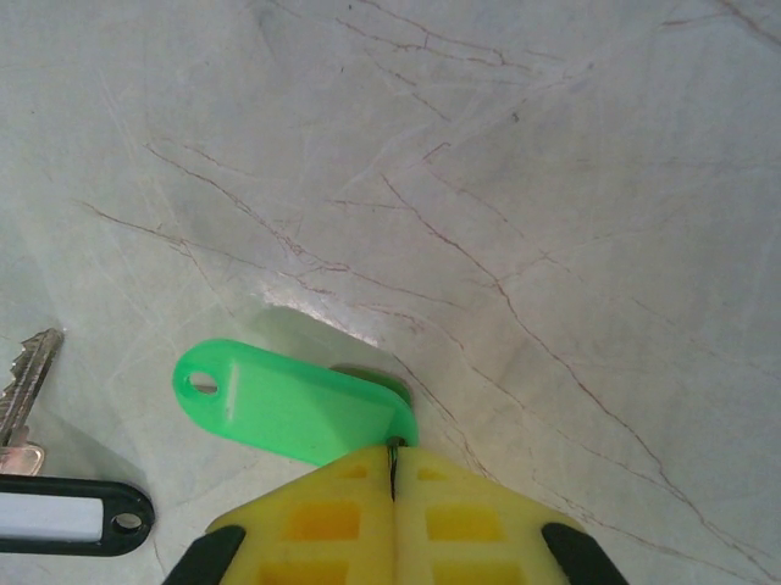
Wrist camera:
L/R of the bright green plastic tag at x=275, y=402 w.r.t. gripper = Left
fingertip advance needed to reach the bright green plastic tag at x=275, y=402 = 0.6 cm
